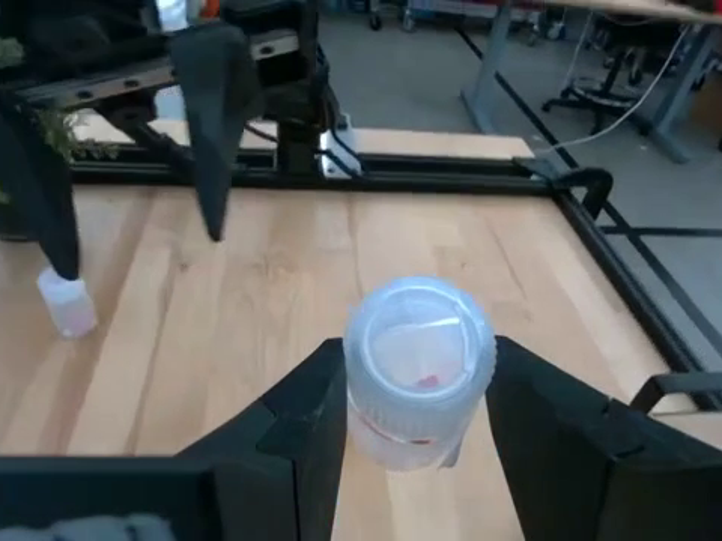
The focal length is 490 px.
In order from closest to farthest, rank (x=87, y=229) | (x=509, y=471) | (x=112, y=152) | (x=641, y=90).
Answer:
1. (x=509, y=471)
2. (x=87, y=229)
3. (x=112, y=152)
4. (x=641, y=90)

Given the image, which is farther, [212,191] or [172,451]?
[172,451]

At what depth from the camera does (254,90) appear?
0.722 feet

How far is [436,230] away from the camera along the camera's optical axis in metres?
0.607

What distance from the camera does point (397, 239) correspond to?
1.920 feet

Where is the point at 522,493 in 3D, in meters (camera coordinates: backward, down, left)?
(-0.083, 0.039, -0.028)

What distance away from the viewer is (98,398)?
38.8cm

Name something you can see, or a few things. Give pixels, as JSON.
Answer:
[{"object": "clear white-capped bottle", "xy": [420, 370]}]

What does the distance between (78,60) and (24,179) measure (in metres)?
0.052

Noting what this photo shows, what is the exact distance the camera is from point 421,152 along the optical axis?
2.412ft

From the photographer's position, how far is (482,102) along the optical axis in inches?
112.36

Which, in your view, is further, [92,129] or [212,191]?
[92,129]

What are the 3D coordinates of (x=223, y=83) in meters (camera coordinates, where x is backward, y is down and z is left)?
(-0.196, -0.075, 0.055)

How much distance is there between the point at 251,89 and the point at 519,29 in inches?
194.49

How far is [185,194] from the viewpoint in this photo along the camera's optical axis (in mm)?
608

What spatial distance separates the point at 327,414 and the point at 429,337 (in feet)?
0.098

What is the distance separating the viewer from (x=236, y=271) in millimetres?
515

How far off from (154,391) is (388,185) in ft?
1.286
